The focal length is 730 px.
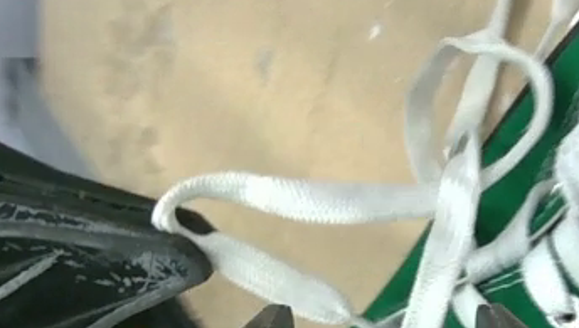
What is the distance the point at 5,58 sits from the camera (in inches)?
28.23

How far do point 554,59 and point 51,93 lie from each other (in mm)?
534

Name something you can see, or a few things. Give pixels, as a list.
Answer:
- lace strand [440, 224]

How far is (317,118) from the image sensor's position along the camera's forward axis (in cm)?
32.3

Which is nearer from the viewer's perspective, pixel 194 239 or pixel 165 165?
pixel 194 239

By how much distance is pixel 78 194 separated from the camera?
0.182m

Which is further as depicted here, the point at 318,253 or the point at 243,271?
the point at 318,253

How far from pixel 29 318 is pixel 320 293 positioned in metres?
0.078

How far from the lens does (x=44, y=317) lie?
19.7 centimetres

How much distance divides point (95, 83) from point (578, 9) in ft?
1.345

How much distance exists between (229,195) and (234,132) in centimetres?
20.6

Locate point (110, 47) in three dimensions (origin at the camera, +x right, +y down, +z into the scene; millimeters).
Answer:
(-117, -76, 520)

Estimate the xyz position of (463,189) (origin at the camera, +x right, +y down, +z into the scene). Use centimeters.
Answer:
(4.5, 0.6, 18.6)

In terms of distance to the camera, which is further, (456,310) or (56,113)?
(56,113)

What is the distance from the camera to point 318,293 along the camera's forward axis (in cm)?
18.3

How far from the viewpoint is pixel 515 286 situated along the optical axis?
0.532 ft

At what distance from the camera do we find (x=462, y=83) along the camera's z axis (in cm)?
24.6

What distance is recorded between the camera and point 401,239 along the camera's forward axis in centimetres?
28.3
